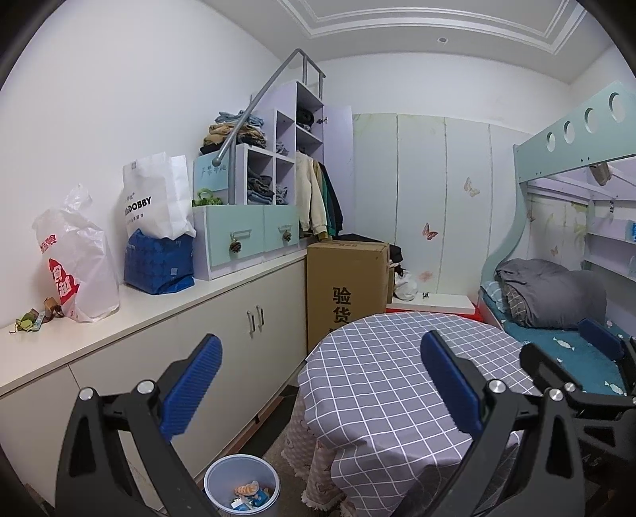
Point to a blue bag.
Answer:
[156, 262]
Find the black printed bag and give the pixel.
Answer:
I can't see the black printed bag here.
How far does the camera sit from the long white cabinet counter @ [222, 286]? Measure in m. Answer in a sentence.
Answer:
That's 0.84 m.
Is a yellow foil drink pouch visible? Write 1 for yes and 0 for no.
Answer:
0
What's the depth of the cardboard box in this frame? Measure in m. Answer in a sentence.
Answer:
Its depth is about 1.37 m.
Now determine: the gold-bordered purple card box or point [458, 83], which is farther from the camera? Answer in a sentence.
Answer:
I don't see a gold-bordered purple card box.
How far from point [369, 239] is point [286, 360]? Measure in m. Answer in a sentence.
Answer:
My estimate is 1.08 m.
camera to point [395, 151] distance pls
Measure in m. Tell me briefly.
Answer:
Somewhere near 1.75 m.
